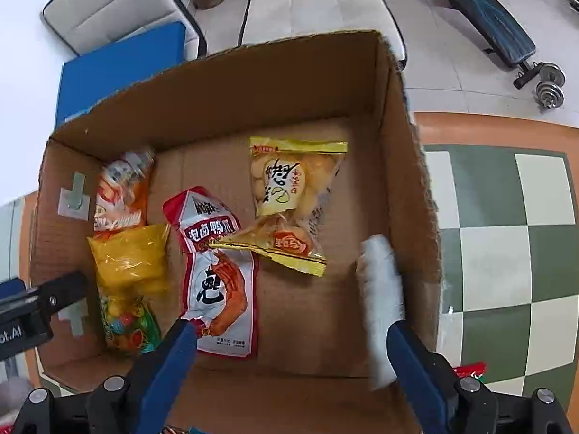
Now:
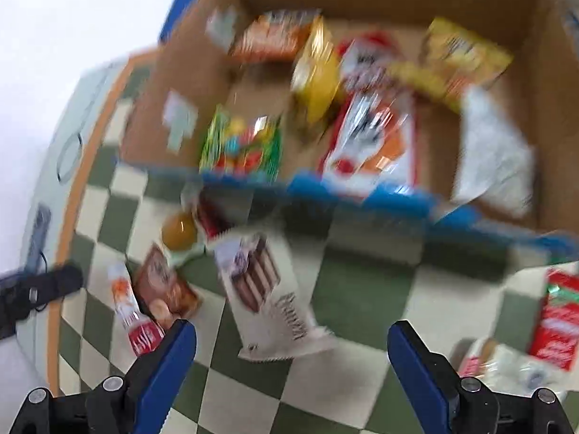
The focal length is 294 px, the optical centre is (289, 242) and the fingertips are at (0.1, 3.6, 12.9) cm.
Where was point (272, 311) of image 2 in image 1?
out of view
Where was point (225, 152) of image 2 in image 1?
[116, 332]
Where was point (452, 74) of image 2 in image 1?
[273, 220]
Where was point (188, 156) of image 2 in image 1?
[93, 331]
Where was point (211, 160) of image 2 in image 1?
[109, 338]
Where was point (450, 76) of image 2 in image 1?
[272, 223]
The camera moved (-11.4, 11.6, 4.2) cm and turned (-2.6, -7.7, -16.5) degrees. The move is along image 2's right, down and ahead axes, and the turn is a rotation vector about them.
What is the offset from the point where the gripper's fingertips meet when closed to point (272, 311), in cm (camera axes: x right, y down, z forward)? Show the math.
Same point in image 1: out of view, so can't triangulate
Depth ~ 26.9 cm
Right of the camera ~ -1.7 cm
Down from the camera ~ 6.4 cm
Offset = (right, down, depth) - fingertips = (-1.7, 6.4, 26.9) - (0.1, 3.6, 12.9) = (-1.8, 2.8, 14.0) cm
Between the fingers? no
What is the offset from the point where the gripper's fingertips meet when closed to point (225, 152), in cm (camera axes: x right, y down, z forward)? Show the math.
Same point in image 1: (116, 332)
Lens distortion: too large to triangulate
Depth ~ 27.2 cm
Right of the camera ~ -6.3 cm
Down from the camera ~ -8.8 cm
Offset = (right, down, depth) - fingertips = (-6.3, -8.8, 27.2) - (0.1, 3.6, 12.9) = (-6.4, -12.4, 14.3) cm
Between the fingers? no
